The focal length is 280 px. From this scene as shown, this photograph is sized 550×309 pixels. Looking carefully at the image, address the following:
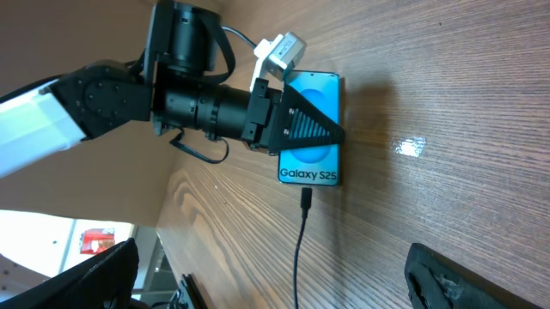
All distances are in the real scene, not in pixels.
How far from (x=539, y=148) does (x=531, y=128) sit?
0.048 feet

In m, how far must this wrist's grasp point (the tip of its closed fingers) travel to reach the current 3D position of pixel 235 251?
0.395

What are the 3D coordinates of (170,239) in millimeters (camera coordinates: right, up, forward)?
(-278, -236, 760)

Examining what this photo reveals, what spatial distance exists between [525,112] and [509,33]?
0.066 meters

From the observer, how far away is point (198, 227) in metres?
0.619

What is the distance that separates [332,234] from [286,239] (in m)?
0.080

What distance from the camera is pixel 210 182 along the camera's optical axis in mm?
618

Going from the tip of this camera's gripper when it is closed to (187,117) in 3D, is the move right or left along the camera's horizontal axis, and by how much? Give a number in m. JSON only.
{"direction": "left", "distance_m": 0.079}

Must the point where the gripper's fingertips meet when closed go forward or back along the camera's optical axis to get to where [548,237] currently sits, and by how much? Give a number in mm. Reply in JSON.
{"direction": "forward", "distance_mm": 73}

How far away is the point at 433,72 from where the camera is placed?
251mm

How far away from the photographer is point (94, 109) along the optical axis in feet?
0.782

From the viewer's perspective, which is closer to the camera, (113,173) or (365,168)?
(365,168)

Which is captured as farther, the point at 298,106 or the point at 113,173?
the point at 113,173

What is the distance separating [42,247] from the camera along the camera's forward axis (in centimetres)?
184.5

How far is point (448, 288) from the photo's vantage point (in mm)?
73

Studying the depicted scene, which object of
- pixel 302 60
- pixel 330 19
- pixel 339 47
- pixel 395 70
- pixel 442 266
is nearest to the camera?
pixel 442 266

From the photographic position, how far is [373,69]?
31.1 centimetres

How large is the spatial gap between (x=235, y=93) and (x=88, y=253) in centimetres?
220.3

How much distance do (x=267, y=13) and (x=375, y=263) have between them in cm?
52.0

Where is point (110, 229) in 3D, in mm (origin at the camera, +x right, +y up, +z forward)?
(-1170, -550, 2001)

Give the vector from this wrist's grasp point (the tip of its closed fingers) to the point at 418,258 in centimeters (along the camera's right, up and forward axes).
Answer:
(4.6, 0.2, -0.7)

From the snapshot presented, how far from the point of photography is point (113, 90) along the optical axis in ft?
0.777

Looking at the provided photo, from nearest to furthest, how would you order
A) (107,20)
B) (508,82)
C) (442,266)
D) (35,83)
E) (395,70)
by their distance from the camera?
1. (442,266)
2. (508,82)
3. (35,83)
4. (395,70)
5. (107,20)

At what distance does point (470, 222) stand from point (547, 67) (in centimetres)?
11.7

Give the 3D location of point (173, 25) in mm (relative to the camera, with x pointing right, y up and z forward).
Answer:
(-85, 111, 238)

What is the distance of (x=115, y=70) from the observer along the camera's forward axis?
238 millimetres
